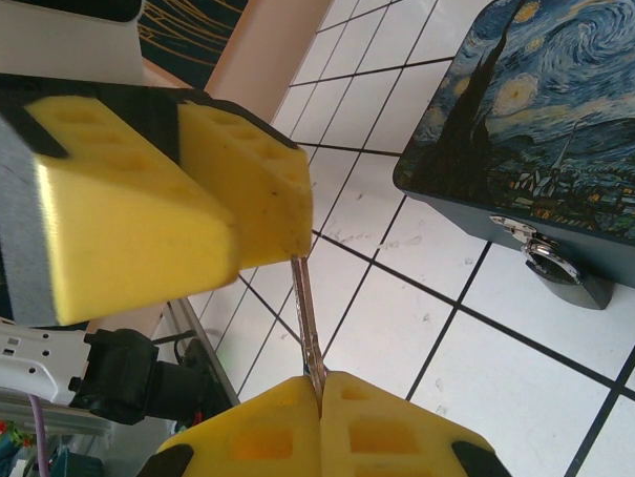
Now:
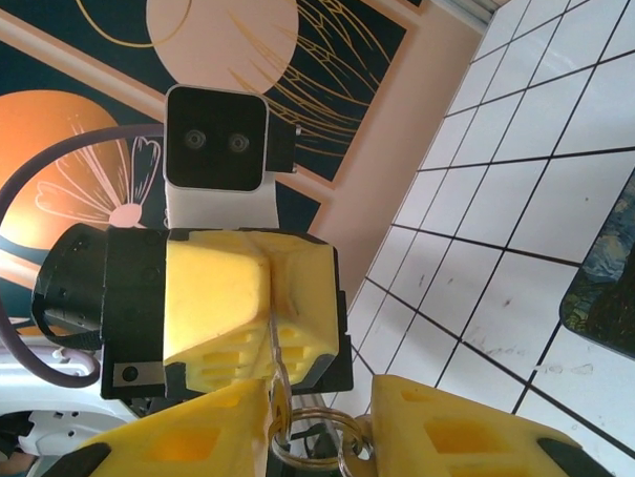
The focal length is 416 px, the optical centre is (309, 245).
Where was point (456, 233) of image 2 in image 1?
[321, 141]
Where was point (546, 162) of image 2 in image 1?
[400, 71]
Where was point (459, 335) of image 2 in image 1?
[319, 231]
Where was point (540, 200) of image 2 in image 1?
[392, 104]
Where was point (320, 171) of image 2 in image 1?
[189, 80]
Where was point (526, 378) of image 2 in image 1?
[371, 256]
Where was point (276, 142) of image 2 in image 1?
moved
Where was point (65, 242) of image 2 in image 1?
moved
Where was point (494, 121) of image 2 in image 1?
[360, 35]
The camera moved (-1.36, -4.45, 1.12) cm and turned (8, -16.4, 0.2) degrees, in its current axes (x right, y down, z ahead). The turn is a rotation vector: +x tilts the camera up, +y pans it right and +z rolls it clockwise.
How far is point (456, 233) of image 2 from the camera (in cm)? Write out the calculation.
Match in image 1: (321, 141)
Lens distortion: small
Without the rotation = (321, 141) rotated by (-8, 16.4, -0.2) degrees = (443, 197)
Parallax in y = 197 − 233 = -36 px
Pixels from centre = 197 − 245 = -48 px
Depth = (focal length × move down − pixels from centre × move ahead) ÷ parallax = (416 × (-4.45) − (-48) × 1.12) ÷ (-36) = (-1851.2 − (-53.76)) ÷ (-36) = -1797.44 ÷ (-36) = 49.9 cm
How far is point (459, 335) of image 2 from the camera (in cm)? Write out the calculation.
Match in image 1: (319, 231)
Lens distortion: small
Without the rotation = (319, 231) rotated by (-8, 16.4, -0.2) degrees = (443, 290)
Parallax in y = 290 − 335 = -45 px
Pixels from centre = 290 − 245 = 45 px
Depth = (focal length × move down − pixels from centre × move ahead) ÷ parallax = (416 × (-4.45) − 45 × 1.12) ÷ (-45) = (-1851.2 − 50.4) ÷ (-45) = -1901.6 ÷ (-45) = 42.3 cm
